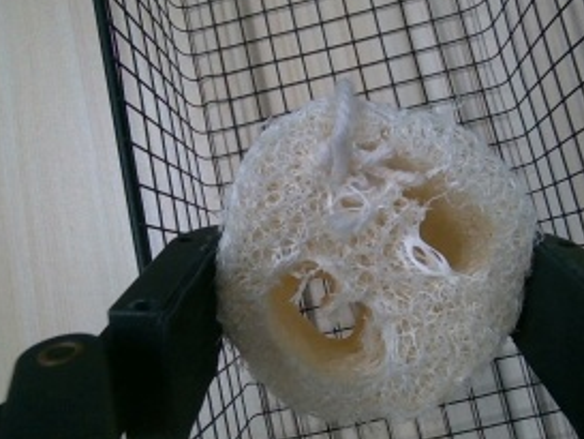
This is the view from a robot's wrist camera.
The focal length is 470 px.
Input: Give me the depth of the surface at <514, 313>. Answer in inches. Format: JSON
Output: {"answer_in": 2.9}
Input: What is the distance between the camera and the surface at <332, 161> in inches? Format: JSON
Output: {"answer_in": 2.7}
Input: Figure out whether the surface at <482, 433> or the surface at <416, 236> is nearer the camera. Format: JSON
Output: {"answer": "surface at <416, 236>"}
